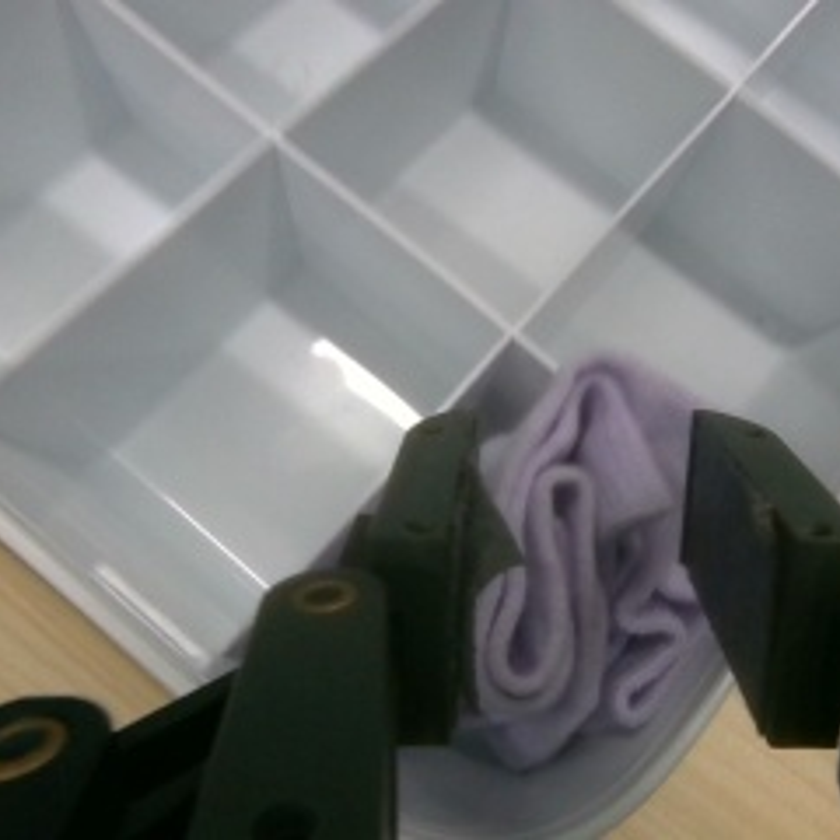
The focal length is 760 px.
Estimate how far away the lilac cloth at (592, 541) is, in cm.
13.7
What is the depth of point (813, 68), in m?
0.229
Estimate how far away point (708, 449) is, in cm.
9.4
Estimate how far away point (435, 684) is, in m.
0.072
